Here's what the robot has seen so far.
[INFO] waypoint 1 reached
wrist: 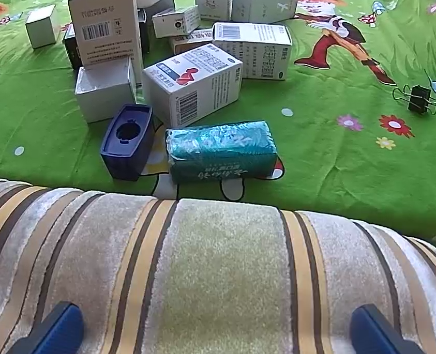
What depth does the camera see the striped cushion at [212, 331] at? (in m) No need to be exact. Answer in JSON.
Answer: {"estimate_m": 0.10}
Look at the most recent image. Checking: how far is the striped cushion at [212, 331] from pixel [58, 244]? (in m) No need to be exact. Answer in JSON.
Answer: {"estimate_m": 0.08}
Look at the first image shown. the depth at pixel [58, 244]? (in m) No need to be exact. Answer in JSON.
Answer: {"estimate_m": 0.12}
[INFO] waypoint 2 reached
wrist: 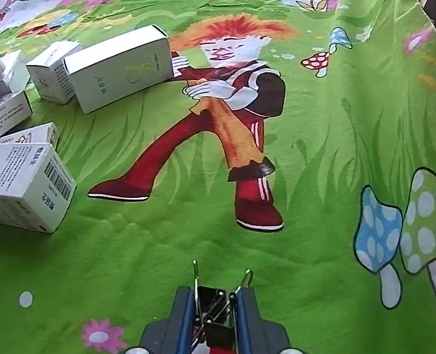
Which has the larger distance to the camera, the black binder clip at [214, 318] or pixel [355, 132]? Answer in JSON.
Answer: {"estimate": "pixel [355, 132]"}
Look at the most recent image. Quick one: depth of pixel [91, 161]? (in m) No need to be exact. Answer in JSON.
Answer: {"estimate_m": 0.21}
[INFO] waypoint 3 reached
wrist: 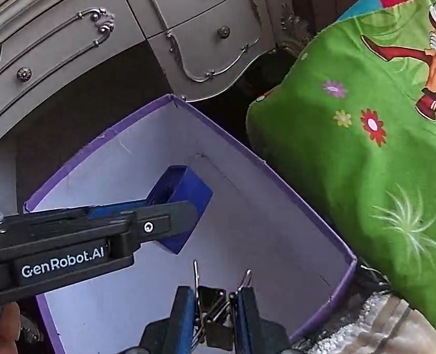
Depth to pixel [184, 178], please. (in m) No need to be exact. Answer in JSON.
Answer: {"estimate_m": 0.19}
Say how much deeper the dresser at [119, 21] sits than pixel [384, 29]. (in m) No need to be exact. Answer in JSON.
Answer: {"estimate_m": 0.20}
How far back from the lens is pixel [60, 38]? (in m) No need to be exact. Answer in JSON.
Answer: {"estimate_m": 0.47}
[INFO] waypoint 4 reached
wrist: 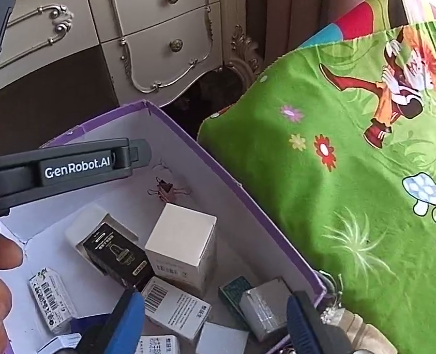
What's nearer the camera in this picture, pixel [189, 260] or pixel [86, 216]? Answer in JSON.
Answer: {"estimate": "pixel [189, 260]"}
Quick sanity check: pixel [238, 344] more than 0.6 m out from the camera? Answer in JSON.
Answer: {"estimate": false}
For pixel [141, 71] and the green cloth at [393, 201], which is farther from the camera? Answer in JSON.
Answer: {"estimate": "pixel [141, 71]"}
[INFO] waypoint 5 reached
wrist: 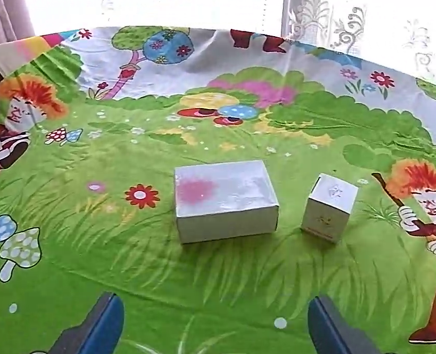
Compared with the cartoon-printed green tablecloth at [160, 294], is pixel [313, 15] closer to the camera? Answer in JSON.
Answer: {"estimate": false}
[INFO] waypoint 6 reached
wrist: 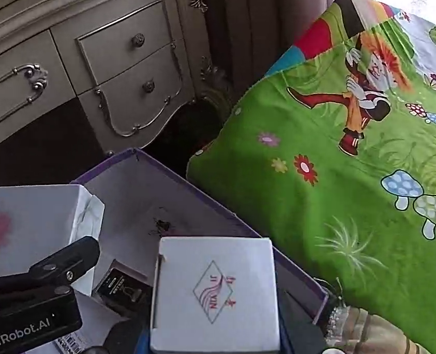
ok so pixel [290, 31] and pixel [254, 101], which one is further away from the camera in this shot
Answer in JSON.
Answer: {"estimate": "pixel [290, 31]"}
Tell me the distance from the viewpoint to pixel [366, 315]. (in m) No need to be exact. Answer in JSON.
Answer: {"estimate_m": 0.22}
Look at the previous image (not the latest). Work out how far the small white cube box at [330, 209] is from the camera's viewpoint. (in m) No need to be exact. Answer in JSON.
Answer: {"estimate_m": 0.26}
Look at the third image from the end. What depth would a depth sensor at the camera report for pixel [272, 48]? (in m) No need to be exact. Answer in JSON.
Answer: {"estimate_m": 0.71}
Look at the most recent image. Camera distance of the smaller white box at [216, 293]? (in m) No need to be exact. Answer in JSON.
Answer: {"estimate_m": 0.09}
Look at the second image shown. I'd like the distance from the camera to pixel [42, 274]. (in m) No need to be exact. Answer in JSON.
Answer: {"estimate_m": 0.16}
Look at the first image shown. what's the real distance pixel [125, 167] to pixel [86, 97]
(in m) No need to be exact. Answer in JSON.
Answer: {"estimate_m": 0.07}
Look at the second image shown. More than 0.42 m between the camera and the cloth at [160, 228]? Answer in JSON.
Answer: {"estimate": false}
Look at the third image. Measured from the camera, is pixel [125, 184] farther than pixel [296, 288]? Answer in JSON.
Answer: {"estimate": true}
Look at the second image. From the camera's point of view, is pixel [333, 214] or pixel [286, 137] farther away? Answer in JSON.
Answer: {"estimate": "pixel [286, 137]"}
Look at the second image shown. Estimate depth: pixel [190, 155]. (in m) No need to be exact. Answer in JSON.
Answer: {"estimate_m": 0.21}
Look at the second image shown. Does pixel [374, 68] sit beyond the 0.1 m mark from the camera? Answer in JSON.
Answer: {"estimate": true}
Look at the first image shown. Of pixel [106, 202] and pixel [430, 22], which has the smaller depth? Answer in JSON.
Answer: {"estimate": "pixel [106, 202]"}
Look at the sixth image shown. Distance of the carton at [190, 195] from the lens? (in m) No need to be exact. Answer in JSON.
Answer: {"estimate_m": 0.35}
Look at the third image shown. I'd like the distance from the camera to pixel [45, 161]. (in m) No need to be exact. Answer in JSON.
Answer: {"estimate_m": 0.68}
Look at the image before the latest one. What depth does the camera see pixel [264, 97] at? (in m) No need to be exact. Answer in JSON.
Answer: {"estimate_m": 0.48}
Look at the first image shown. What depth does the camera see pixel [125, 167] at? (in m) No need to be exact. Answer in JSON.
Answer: {"estimate_m": 0.20}
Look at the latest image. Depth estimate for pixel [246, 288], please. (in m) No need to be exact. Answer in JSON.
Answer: {"estimate_m": 0.09}
